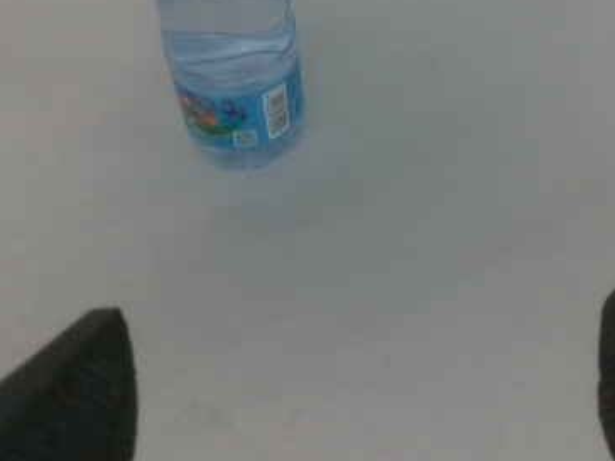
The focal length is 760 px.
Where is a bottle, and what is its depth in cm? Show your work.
Position in the image: (234, 24)
Edges: (159, 17), (290, 0)
Size in pixels = √((290 − 159)² + (17 − 0)²) = 132 px
Real size ≈ 5.9 cm
Distance from the camera = focal length × real size ÷ size in pixels = 760 × 5.9 ÷ 132 = 34.0 cm
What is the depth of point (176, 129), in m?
0.454
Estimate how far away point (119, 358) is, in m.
0.110
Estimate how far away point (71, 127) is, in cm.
45.7
